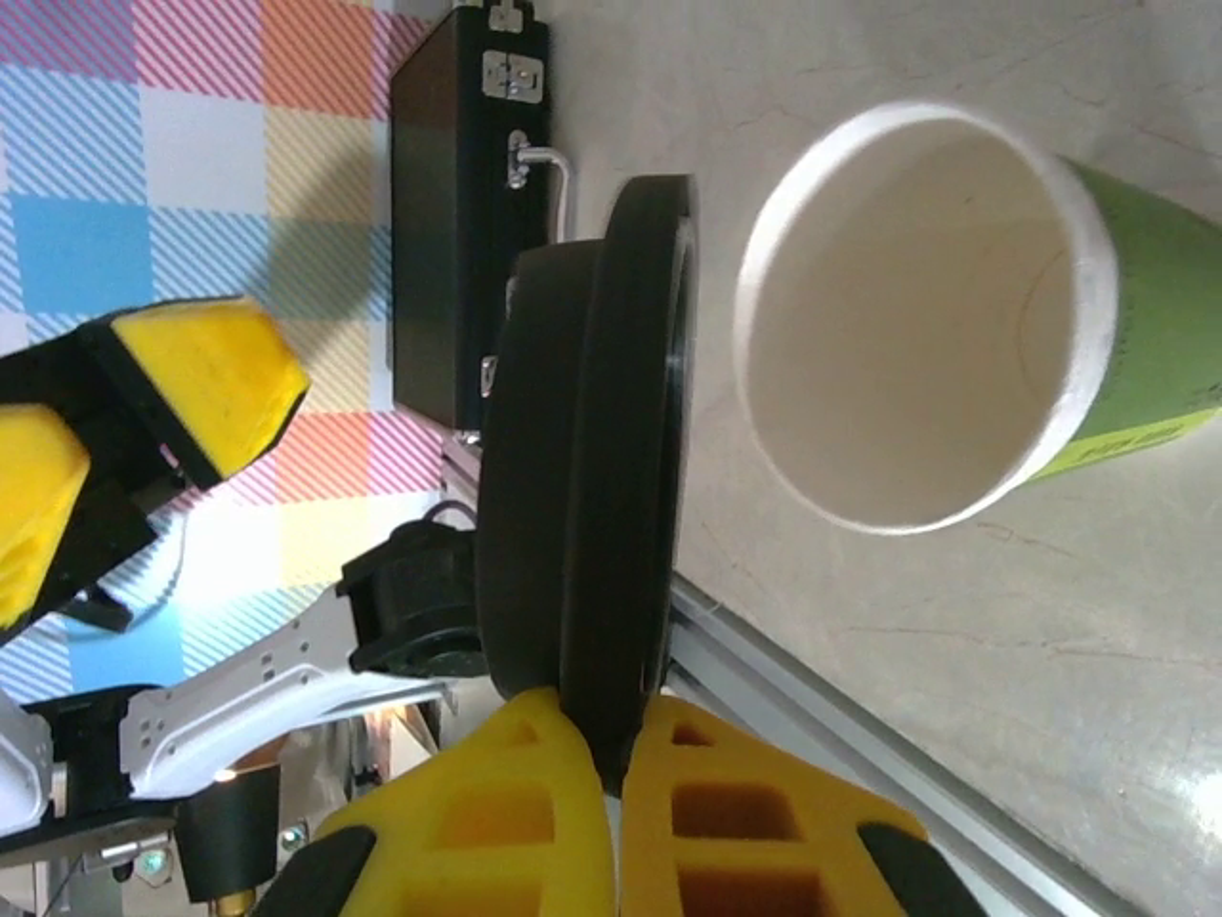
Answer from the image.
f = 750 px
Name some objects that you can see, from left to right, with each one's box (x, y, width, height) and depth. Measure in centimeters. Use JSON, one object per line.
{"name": "checkered cloth", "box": [0, 0, 439, 701], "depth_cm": 57.7}
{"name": "black case", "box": [391, 0, 161, 432], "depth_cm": 47.8}
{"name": "green paper cup", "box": [733, 103, 489, 432], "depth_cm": 18.4}

